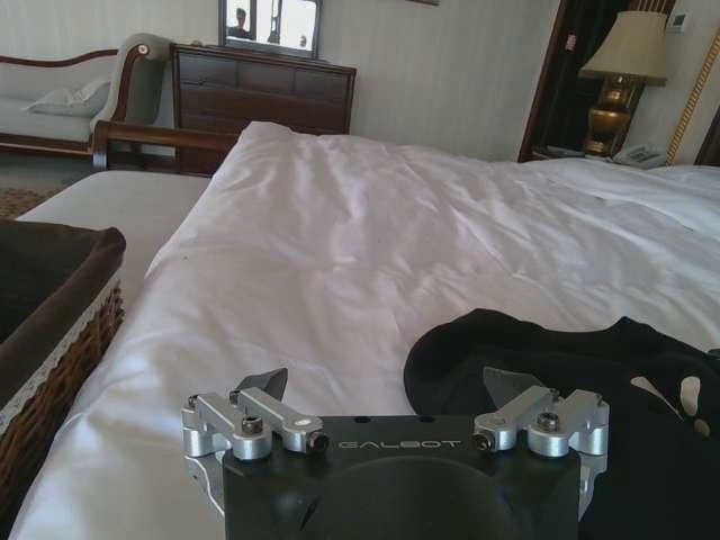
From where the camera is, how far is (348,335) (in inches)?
16.79

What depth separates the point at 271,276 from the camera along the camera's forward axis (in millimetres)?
474

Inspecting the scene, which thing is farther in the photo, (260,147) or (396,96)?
(396,96)

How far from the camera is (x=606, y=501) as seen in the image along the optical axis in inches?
9.68

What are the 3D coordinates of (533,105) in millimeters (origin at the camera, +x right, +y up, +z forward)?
(1380, 1373, 3545)

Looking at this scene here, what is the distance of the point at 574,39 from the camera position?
3.30 meters

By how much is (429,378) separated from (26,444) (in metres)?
0.29

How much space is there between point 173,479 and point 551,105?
3910 mm

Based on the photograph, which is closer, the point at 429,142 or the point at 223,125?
the point at 223,125

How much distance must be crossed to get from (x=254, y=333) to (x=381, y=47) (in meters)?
3.40

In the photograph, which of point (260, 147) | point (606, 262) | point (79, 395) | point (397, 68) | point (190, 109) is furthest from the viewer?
point (397, 68)

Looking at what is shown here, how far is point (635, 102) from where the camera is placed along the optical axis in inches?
99.45

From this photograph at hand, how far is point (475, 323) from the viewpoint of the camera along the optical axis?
416 mm

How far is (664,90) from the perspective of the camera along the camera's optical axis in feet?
7.73

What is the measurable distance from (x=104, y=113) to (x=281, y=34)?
132.8 cm

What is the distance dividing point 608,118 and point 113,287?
2672 mm

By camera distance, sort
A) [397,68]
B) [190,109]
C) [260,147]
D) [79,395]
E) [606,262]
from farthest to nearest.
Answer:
[397,68]
[190,109]
[260,147]
[606,262]
[79,395]

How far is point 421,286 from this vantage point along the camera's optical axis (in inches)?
21.37

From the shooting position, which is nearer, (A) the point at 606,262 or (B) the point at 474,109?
(A) the point at 606,262

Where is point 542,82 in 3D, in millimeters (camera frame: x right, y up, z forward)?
(1417, 1516, 3454)

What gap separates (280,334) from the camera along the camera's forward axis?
37.5 centimetres

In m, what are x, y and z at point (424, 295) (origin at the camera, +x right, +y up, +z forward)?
(0.073, -0.023, 0.515)

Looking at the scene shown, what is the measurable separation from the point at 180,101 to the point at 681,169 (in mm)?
2716
